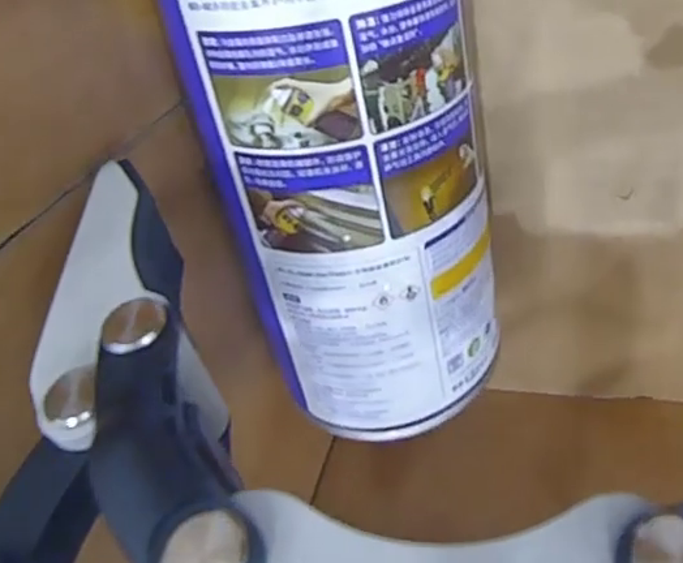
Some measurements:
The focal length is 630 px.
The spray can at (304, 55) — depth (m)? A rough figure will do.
0.11 meters
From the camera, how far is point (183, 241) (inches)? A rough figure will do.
6 inches
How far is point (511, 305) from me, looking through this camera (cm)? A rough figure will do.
22 centimeters
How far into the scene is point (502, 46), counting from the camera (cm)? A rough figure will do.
16 centimeters
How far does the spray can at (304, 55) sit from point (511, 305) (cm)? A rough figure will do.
14 centimeters
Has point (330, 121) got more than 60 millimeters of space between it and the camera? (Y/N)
Y
